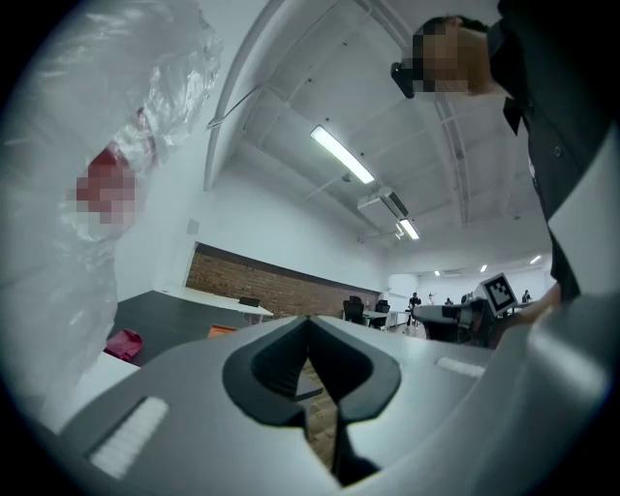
- How far is pixel (392, 318) from me, looking through this camera (metres)? A rough figure will do.
- 4.7 meters
- Check whether the distance from the camera to pixel (399, 294) exceeds 3 meters.
- yes
- What's the straight distance from pixel (438, 223) over to pixel (219, 307) (metres)? A rough figure will do.
- 5.0 meters
- Please tell me the depth of pixel (219, 307) as seen from the camera. [metres] A rough figure will do.
- 1.1 meters
